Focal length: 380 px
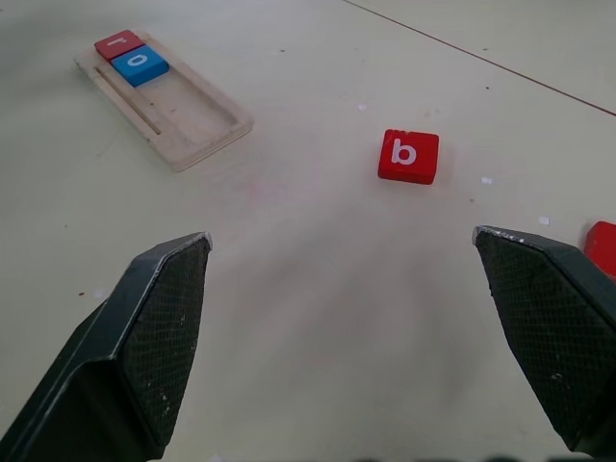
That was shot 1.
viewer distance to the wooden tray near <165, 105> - 25.8 centimeters
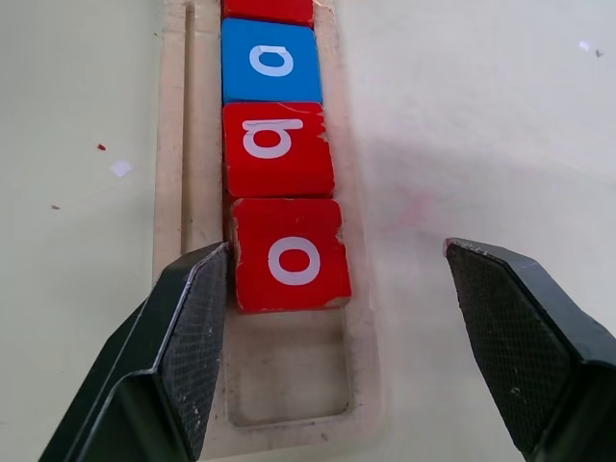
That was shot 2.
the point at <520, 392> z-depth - 7.0 centimeters
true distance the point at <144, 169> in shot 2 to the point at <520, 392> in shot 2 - 10.9 centimeters
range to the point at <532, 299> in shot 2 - 6.7 centimeters
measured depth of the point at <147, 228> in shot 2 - 10.8 centimeters
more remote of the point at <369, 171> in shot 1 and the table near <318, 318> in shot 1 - The point at <369, 171> in shot 1
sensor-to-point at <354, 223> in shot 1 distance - 19.2 centimeters
